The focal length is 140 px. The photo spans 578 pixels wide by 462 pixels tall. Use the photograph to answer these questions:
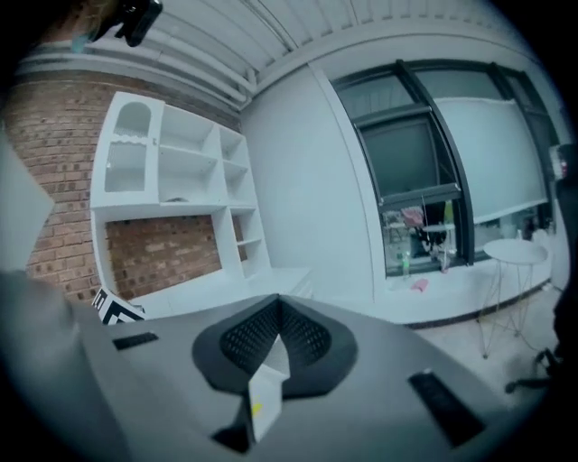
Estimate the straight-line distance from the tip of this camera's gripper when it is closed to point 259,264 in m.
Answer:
1.026

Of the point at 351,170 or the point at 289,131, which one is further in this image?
the point at 289,131

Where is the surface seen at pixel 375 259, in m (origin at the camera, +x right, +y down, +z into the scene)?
(0.689, 0.219, 0.897)

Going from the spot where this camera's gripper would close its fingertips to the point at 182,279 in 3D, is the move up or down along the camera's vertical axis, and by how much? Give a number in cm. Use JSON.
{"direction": "down", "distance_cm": 27.4}

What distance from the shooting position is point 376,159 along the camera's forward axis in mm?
1066

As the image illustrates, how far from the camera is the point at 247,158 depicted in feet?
3.394

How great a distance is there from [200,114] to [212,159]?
0.772 meters

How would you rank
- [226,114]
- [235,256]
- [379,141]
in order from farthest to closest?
[226,114], [379,141], [235,256]

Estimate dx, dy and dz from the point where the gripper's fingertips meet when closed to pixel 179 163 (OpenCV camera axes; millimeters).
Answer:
(-638, -467, 568)

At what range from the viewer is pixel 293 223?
118.6cm

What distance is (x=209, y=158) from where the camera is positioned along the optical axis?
0.745m

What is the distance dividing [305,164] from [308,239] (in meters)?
0.638

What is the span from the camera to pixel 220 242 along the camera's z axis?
2.964ft

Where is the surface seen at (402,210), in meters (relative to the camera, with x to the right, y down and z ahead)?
(1.088, -0.180, 1.007)

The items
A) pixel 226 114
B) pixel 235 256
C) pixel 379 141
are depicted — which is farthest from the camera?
pixel 226 114

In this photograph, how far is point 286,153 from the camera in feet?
3.751

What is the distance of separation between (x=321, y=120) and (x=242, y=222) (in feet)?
3.676

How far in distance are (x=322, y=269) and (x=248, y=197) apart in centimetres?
85.6

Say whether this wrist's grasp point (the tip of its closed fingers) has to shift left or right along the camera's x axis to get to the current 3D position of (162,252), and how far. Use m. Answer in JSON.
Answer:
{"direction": "left", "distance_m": 0.747}

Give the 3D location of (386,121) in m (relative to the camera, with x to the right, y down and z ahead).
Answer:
(1.001, -1.054, 0.912)

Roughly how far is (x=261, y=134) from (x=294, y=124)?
0.384 m

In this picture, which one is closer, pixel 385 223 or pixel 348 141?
pixel 348 141

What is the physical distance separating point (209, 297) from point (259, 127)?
63.25 inches

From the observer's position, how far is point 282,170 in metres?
1.183

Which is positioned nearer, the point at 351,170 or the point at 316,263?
the point at 351,170

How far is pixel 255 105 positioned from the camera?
1.263 meters

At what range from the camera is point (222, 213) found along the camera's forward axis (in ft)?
2.807
